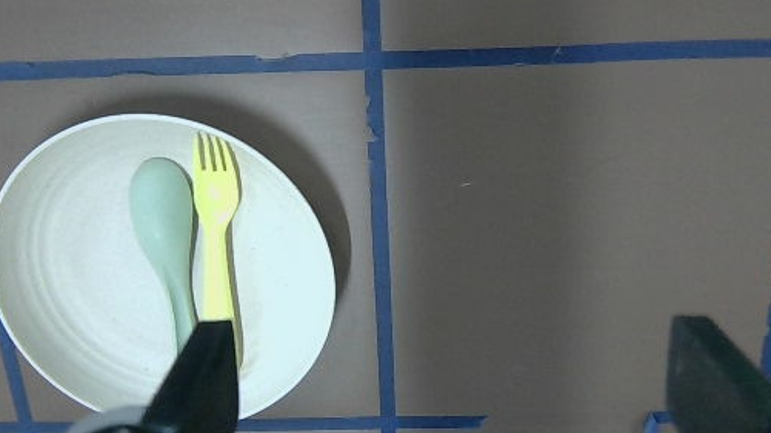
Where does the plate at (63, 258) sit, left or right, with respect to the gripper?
left
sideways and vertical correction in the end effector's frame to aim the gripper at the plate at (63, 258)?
left by 21.9 centimetres; down by 7.6 centimetres
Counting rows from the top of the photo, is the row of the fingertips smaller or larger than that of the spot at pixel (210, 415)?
smaller
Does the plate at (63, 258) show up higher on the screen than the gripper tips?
yes
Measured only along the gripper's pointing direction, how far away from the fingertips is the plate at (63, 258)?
approx. 26.0 centimetres
